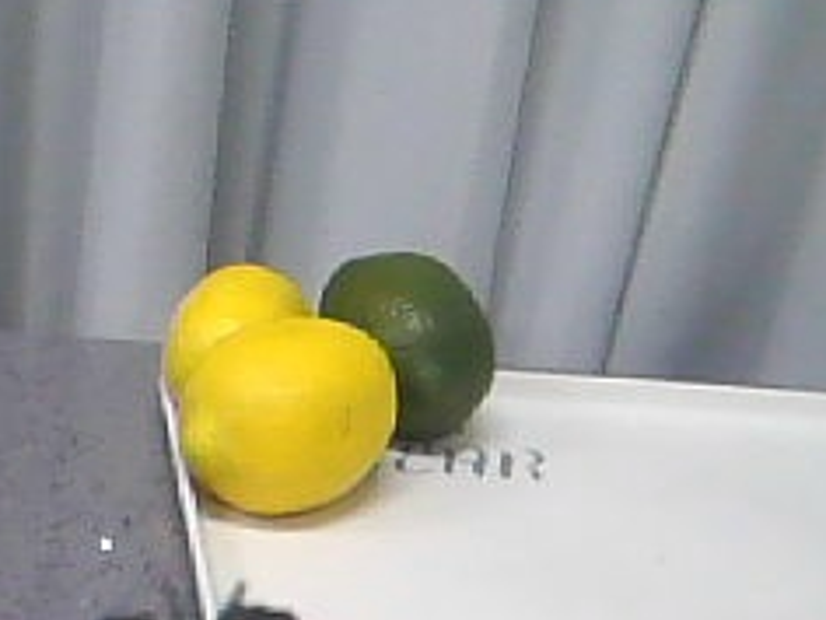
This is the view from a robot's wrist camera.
Input: Give me the range from the camera to the dimpled yellow lemon at (295, 401). Measure in cm. Round it.
Output: 55 cm
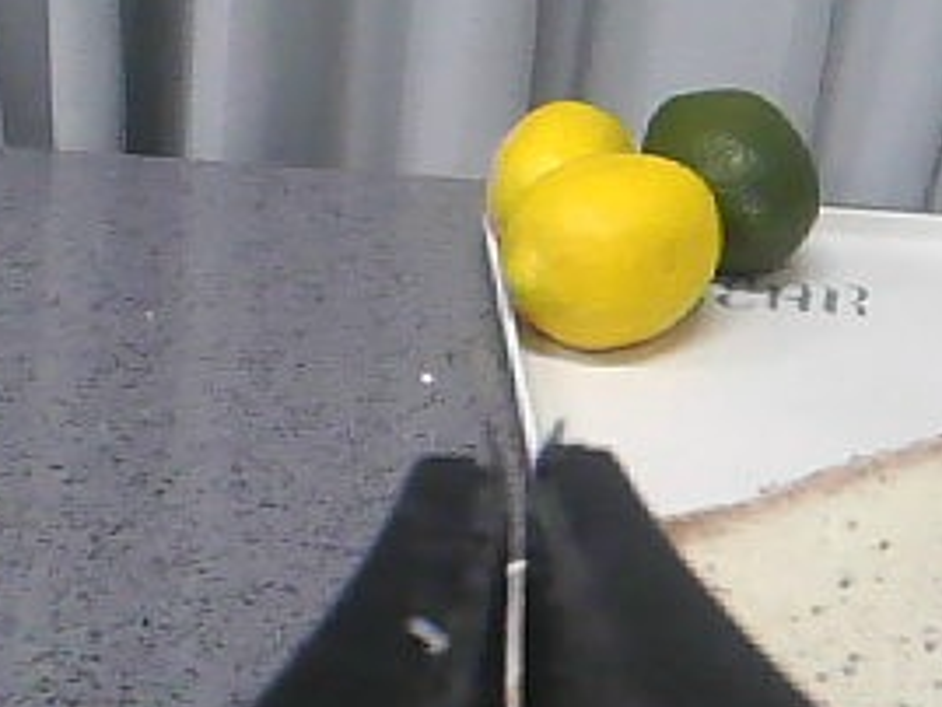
Input: Give me the range from the camera to the tray. Measure in cm. Round it.
Output: 62 cm
